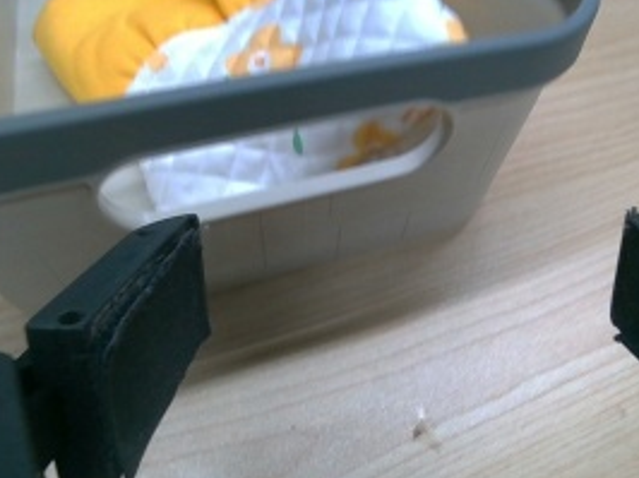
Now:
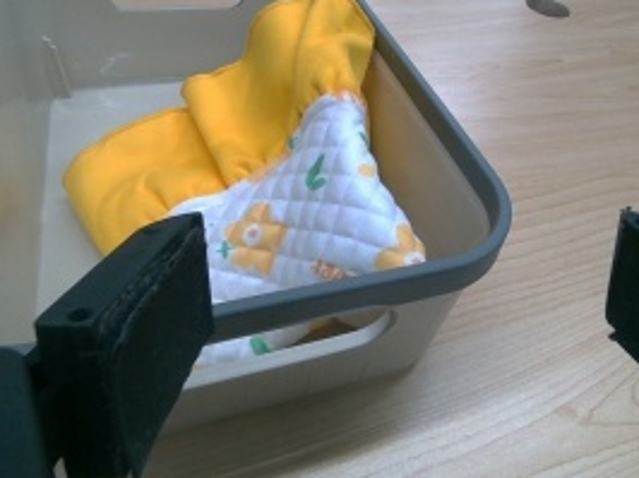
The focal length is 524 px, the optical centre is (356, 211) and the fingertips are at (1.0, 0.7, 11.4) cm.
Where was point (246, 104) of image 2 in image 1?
out of view
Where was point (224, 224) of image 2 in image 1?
[225, 56]
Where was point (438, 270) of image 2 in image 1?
[505, 49]
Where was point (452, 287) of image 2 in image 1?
[527, 80]
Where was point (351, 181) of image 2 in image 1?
out of view
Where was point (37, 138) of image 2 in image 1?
[4, 2]
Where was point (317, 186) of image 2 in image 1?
out of view
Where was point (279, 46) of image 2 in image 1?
out of view
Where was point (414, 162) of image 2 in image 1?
out of view
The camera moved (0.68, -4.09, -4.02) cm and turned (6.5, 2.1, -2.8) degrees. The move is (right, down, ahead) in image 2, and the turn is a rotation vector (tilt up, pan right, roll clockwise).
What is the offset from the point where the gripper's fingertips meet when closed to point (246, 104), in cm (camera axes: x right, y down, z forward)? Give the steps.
Same point in image 1: out of view, so can't triangulate
Estimated depth ≈ 26.3 cm
Right of the camera = (x − centre x) × depth ÷ focal length = (246 − 356) × 26.3 ÷ 524 = -5.5 cm
Down from the camera = (y − centre y) × depth ÷ focal length = (104 − 211) × 26.3 ÷ 524 = -5.4 cm
Offset = (right, down, depth) − fingertips = (-5.5, -5.4, 26.3) − (1.0, 0.7, 11.4) = (-6.5, -6.1, 14.9) cm
Between the fingers? no
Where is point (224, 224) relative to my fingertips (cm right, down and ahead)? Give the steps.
Same point in image 1: (225, 56)
Lens distortion: small
With the camera's turn undone = (225, 56) rotated by (-6.5, -2.1, 2.8) degrees = (214, 111)
Parallax in y = 111 − 224 = -113 px
Pixels from centre = 111 − 211 = -100 px
Depth = (focal length × move down − pixels from centre × move ahead) ÷ parallax = (524 × (-4.09) − (-100) × (-4.02)) ÷ (-113) = (-2143.16 − 402) ÷ (-113) = -2545.16 ÷ (-113) = 22.5 cm
Right of the camera = (x − centre x) × depth ÷ focal length = (224 − 356) × 22.5 ÷ 524 = -5.7 cm
Down from the camera = (y − centre y) × depth ÷ focal length = (224 − 211) × 22.5 ÷ 524 = 0.6 cm
Offset = (right, down, depth) − fingertips = (-5.7, 0.6, 22.5) − (1.0, 0.7, 11.4) = (-6.7, -0.1, 11.1) cm
Between the fingers? no
